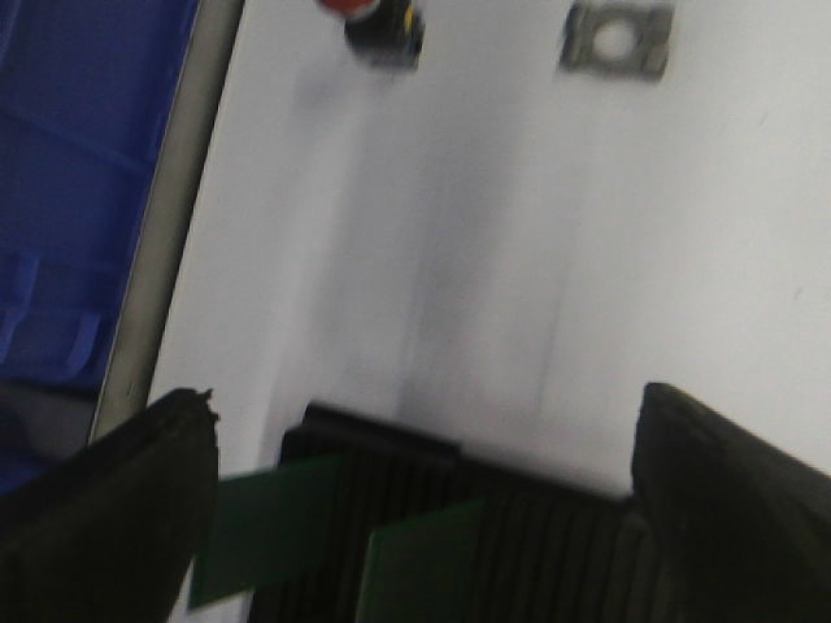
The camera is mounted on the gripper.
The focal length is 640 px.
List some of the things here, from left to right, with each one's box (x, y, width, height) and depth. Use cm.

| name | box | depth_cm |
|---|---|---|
| blue plastic bin | [0, 0, 197, 388] | 32.8 |
| blue plastic bin | [0, 449, 51, 47] | 36.8 |
| green plastic card | [188, 457, 152, 152] | 29.2 |
| black ribbed tray | [249, 405, 429, 218] | 28.3 |
| black and red cylinder | [318, 0, 107, 70] | 34.1 |
| green plastic card | [356, 501, 127, 122] | 26.4 |
| gray square nut | [560, 3, 114, 77] | 32.3 |

